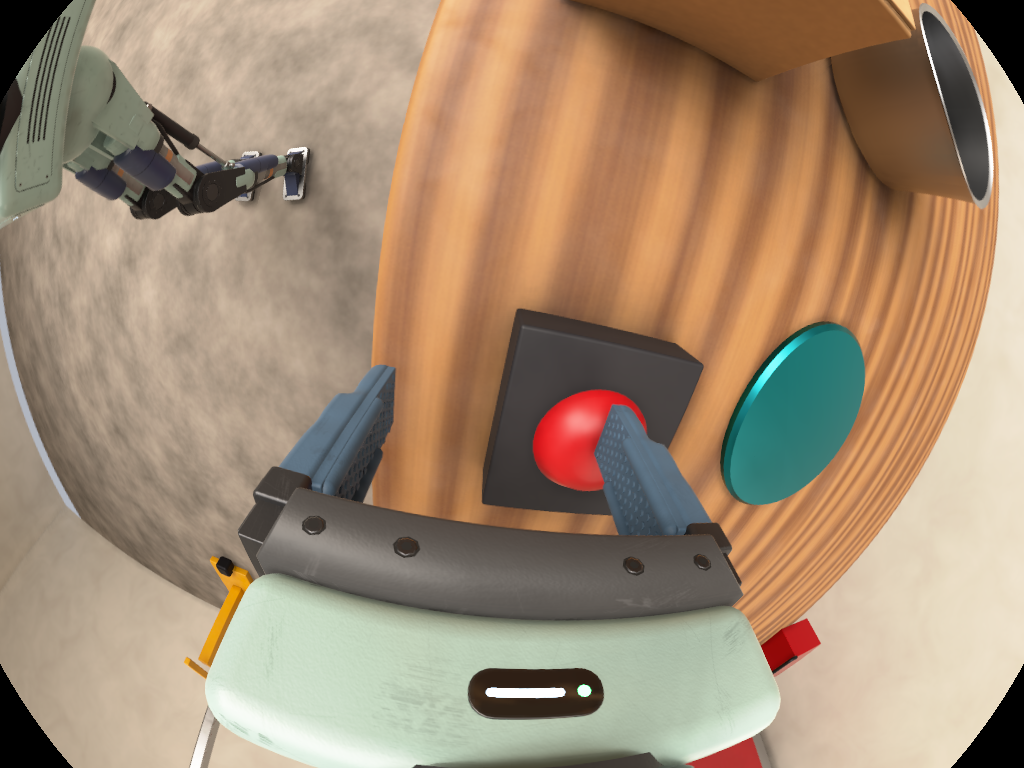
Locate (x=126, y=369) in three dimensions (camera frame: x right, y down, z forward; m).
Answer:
(-1.878, -0.071, 0.965)

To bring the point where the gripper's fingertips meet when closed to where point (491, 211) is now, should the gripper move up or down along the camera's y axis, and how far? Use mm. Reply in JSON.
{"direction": "up", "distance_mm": 100}

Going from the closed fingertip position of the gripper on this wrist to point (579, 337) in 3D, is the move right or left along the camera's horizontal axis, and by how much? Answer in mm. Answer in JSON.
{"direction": "right", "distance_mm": 35}

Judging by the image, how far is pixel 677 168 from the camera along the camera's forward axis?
0.152 m

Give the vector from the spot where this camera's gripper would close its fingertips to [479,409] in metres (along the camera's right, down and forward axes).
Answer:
(-0.015, 0.002, 0.057)

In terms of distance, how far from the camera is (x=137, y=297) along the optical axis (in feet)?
2.754

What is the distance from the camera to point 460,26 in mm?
114

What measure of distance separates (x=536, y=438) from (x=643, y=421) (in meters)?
0.056

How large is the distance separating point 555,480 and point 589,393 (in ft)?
0.166

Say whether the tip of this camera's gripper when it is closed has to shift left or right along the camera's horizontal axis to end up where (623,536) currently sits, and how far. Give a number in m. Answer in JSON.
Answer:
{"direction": "right", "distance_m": 0.028}

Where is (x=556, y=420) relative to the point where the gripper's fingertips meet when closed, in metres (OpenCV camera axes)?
(0.026, 0.004, 0.014)

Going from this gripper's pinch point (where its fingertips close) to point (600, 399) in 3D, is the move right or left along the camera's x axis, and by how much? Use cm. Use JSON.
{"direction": "right", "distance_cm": 4.7}

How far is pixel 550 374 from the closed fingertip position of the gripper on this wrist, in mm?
31

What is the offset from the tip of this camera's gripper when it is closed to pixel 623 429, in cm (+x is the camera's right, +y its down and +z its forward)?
(4.9, 0.5, -1.7)

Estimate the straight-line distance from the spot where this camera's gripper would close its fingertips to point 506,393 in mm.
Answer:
17

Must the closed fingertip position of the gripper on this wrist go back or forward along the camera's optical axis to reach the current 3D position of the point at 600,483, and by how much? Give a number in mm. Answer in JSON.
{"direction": "forward", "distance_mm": 21}

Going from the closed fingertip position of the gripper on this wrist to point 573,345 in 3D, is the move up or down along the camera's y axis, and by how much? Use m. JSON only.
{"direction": "up", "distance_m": 0.031}

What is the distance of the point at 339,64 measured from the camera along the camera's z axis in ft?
2.056

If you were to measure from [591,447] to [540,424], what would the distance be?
0.028 metres

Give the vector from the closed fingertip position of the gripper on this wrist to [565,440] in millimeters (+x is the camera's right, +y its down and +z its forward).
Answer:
(30, 14, 10)
